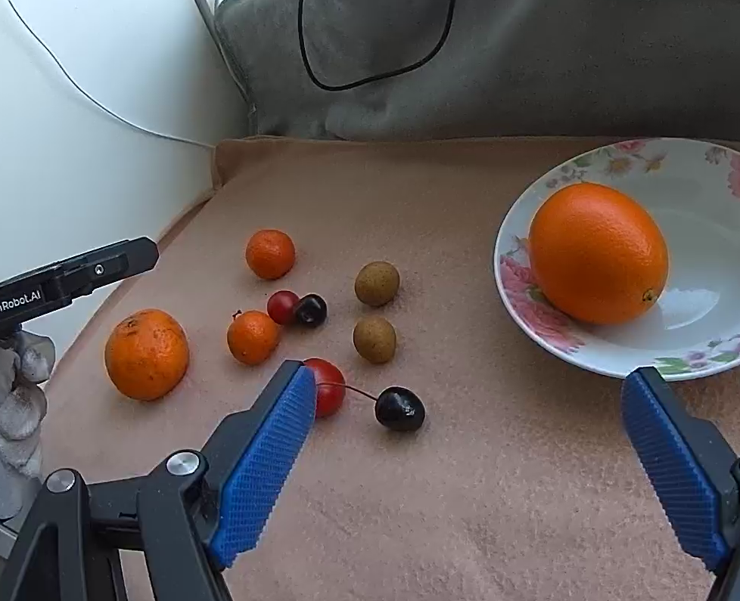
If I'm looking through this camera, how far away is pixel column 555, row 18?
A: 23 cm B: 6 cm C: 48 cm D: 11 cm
A: 23 cm
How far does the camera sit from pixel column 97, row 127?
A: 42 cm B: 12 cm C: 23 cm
A: 42 cm
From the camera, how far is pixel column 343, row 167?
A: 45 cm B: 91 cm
A: 45 cm
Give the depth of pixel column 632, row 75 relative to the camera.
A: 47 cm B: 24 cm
B: 24 cm
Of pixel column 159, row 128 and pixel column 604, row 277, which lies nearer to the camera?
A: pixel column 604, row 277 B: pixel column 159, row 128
A: pixel column 604, row 277
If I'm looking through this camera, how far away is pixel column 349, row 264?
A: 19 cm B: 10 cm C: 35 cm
C: 35 cm
